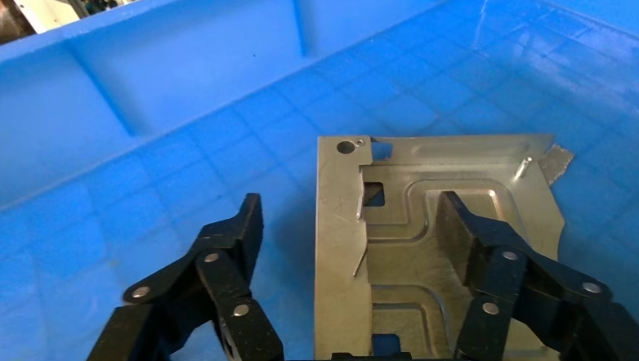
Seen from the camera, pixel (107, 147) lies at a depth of 9.4 in.
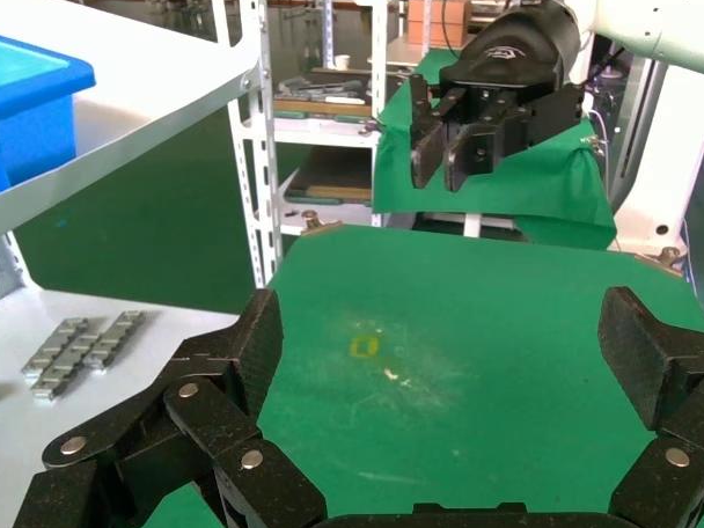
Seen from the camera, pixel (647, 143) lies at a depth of 62.6 in.
